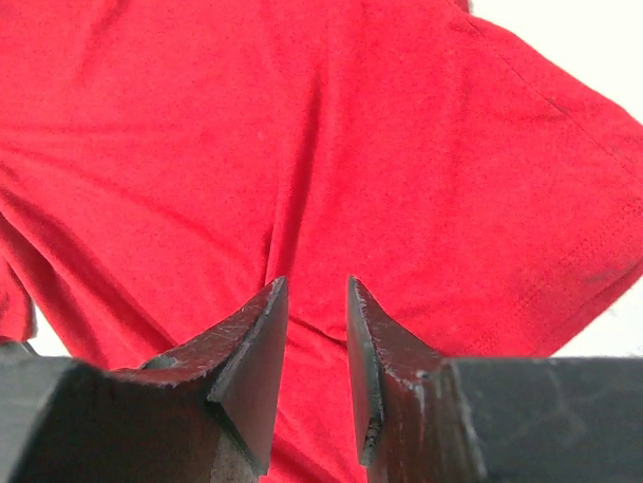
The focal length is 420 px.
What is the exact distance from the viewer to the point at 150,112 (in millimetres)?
297

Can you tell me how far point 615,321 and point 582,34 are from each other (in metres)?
0.153

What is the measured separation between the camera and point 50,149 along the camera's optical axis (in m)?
0.338

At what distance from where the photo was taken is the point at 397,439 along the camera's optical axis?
2.17 inches

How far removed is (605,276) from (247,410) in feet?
0.717

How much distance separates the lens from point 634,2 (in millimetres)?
195

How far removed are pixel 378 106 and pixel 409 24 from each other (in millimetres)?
47

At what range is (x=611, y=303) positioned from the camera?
0.727 ft

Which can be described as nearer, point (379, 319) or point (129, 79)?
point (379, 319)

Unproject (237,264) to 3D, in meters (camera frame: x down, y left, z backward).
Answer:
(0.016, 0.060, -0.297)

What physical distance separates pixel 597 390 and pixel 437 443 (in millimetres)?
14

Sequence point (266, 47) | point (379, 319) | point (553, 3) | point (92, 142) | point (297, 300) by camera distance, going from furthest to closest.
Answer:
point (92, 142)
point (297, 300)
point (266, 47)
point (553, 3)
point (379, 319)

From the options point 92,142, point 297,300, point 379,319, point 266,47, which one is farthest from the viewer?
point 92,142

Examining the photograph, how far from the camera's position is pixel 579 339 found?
0.758ft

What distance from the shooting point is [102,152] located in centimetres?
31.9

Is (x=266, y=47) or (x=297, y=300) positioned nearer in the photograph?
(x=266, y=47)

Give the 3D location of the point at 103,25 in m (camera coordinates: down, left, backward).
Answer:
(-0.155, 0.157, -0.298)

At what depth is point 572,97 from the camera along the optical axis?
8.30 inches

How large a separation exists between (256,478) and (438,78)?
0.214 metres

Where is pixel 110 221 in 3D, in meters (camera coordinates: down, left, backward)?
(-0.016, 0.166, -0.328)

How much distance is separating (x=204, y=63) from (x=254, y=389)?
24.7cm

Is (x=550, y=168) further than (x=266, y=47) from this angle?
No

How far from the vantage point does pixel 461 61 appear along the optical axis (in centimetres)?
22.4
